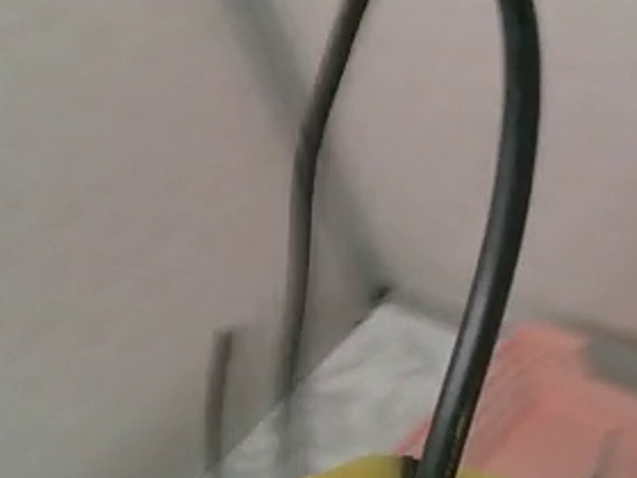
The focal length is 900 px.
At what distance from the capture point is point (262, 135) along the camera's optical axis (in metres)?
0.90

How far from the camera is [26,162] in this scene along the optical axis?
753 mm

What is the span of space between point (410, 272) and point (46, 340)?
37.5cm

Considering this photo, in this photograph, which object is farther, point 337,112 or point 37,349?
point 337,112

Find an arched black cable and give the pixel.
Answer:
(508, 112)

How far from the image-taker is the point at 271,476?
826 millimetres

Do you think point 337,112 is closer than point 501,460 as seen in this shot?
No

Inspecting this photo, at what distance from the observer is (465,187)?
797mm

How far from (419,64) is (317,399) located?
34.6cm

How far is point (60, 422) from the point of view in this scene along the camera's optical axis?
82.6 cm

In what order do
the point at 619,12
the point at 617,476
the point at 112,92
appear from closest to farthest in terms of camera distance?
the point at 619,12 → the point at 617,476 → the point at 112,92

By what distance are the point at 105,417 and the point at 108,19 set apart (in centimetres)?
36.0

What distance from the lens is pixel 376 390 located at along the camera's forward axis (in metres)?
0.86

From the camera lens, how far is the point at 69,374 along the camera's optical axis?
822mm

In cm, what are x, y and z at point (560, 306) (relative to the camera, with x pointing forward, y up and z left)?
(80.6, -6.1, -22.0)

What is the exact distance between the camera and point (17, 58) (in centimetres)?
72.8

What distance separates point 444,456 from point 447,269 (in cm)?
84.7

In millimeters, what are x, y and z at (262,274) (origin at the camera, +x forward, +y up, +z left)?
(940, -35, 55)
